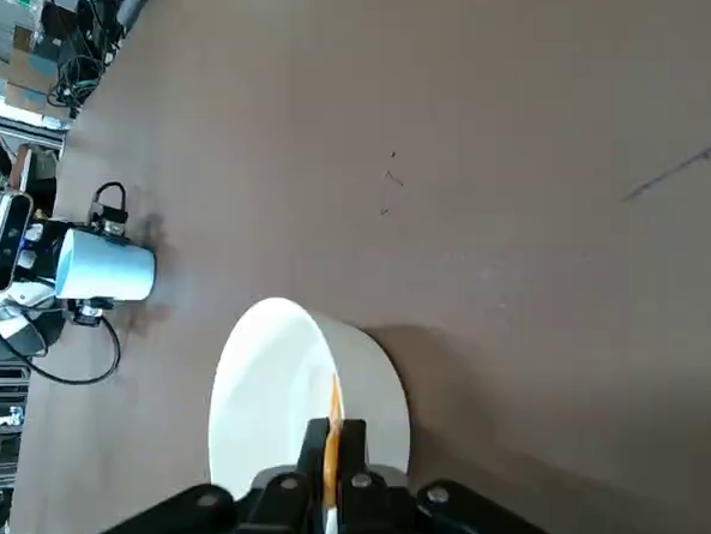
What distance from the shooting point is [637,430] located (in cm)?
13.0

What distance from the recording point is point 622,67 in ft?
0.487

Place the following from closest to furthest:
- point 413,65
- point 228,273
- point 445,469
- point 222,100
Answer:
point 445,469
point 413,65
point 228,273
point 222,100

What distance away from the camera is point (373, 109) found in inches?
9.81

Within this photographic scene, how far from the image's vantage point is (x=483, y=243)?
0.182 metres

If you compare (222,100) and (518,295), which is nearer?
(518,295)

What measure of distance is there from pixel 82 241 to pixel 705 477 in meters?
0.509

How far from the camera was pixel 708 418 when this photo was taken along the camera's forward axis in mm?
118

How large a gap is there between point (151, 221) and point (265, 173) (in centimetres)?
28.0

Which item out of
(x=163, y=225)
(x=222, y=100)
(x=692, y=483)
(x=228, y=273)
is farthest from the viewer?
(x=163, y=225)

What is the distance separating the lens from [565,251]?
6.09 inches

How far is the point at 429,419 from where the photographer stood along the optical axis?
19.0cm

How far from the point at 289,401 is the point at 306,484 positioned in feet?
0.475

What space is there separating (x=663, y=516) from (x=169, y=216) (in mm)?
491

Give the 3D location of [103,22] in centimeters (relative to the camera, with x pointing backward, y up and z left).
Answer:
(-94.9, 49.2, 50.6)

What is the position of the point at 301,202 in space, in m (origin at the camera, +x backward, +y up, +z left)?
(-0.294, 0.041, 0.034)

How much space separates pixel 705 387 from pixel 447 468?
0.095 m

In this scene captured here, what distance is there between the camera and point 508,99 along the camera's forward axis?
7.16 inches

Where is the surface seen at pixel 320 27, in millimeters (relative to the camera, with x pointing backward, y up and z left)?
(-307, 157, 23)

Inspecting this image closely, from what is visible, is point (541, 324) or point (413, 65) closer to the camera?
point (541, 324)

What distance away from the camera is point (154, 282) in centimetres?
51.5

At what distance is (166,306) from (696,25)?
46.3 centimetres

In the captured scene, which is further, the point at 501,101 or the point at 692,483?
the point at 501,101
